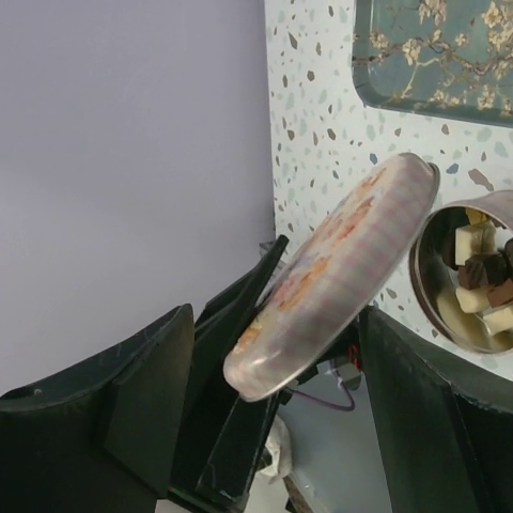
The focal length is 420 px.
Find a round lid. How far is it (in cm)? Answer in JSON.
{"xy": [343, 264], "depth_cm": 13.9}
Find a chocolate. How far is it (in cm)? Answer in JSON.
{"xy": [512, 251], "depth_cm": 35.5}
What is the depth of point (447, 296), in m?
0.433
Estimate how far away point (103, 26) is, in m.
0.613
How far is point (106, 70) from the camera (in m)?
0.635
